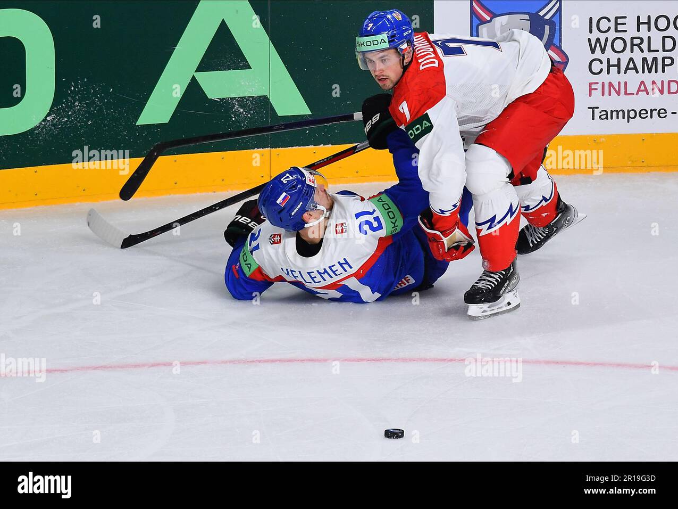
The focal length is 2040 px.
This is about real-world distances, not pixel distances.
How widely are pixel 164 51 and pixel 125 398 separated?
5.85m

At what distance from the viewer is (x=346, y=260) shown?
7.61 meters

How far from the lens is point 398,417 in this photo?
19.4ft

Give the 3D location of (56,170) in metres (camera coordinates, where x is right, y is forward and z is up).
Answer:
(-1.62, 11.70, 0.48)

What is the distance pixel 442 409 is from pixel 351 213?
5.69ft

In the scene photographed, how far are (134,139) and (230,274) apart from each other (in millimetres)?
3931

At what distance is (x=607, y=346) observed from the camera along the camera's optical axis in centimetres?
705

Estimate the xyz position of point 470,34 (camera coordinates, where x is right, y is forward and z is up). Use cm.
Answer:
(81, 1256, 135)

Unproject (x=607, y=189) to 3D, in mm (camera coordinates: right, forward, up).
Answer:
(1579, 12025, 380)

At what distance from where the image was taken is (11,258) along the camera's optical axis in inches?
383

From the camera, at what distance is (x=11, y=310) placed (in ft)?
26.9

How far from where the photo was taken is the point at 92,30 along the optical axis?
11.6m

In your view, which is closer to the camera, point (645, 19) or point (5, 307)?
point (5, 307)

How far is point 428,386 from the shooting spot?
639 centimetres

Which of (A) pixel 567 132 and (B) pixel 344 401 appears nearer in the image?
(B) pixel 344 401

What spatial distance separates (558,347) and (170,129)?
216 inches

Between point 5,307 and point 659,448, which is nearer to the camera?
point 659,448

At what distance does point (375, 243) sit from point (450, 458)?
2421 mm

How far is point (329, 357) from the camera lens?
6973mm

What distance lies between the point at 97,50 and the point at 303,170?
4.35 metres
